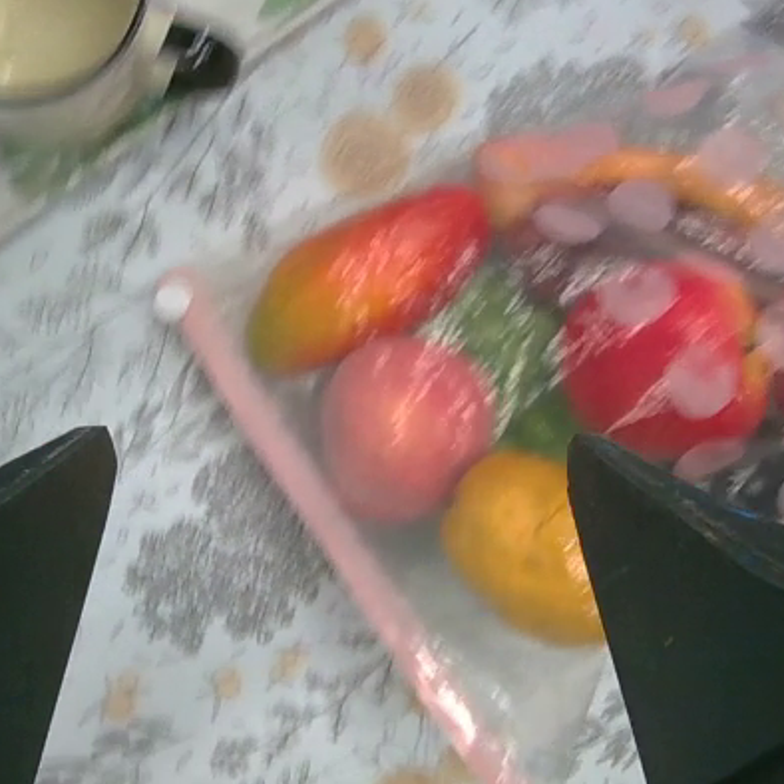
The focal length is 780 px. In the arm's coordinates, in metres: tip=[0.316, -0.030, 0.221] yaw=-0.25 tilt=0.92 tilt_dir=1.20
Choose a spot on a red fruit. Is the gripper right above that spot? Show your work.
Red fruit: at (663, 381)
Spot straight below the gripper: (273, 408)
Error right in the picture: about 0.133 m
Error up in the picture: about 0.012 m
Picture right, in the arm's axes = (cos(yaw), sin(yaw)) = (cos(-0.25), sin(-0.25)) = (0.969, -0.247)
Picture up, in the arm's axes = (-sin(yaw), cos(yaw)) = (0.247, 0.969)
Move = error right * picture right + error up * picture up = 0.133 * (0.969, -0.247) + 0.012 * (0.247, 0.969) = (0.132, -0.021) m
Target = tip + move = (0.316, -0.030) + (0.132, -0.021) = (0.448, -0.051) m
Length of the move = sqrt(0.132^2 + (-0.021)^2) = 0.134 m
Lined up (within 0.02 m)? 0.134 >= 0.02, so no
